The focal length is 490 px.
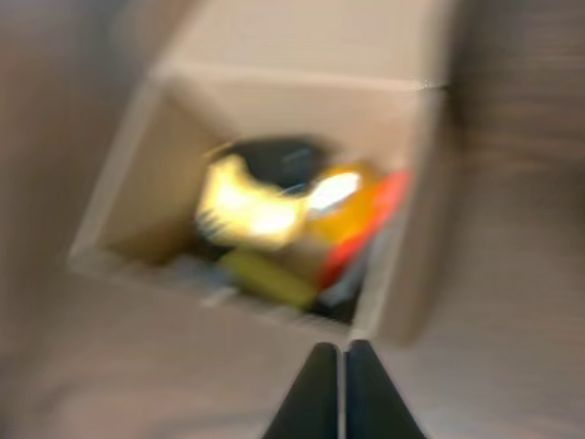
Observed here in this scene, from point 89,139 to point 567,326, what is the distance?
440 mm

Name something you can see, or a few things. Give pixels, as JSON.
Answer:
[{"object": "box", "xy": [417, 235]}]

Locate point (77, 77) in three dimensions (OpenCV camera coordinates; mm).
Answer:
(-223, -149, 525)

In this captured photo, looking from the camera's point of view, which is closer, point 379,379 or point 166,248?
point 379,379

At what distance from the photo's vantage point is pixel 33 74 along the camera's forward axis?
0.555 m

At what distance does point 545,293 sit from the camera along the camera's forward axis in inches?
11.27

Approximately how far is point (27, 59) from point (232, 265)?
0.398 meters

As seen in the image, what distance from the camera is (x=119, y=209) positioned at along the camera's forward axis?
325 millimetres

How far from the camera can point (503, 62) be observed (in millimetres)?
341

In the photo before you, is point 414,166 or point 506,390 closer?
point 414,166

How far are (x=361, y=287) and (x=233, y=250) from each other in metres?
0.105

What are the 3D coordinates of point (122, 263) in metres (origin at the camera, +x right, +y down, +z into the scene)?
(-0.111, 0.029, 0.335)

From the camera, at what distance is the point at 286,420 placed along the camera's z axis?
6.7 centimetres

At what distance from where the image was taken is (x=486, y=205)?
12.45 inches

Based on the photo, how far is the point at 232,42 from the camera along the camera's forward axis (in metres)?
0.321

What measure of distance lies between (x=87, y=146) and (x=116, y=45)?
0.115 meters

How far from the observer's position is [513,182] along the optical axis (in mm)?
313

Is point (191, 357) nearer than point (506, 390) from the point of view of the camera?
No
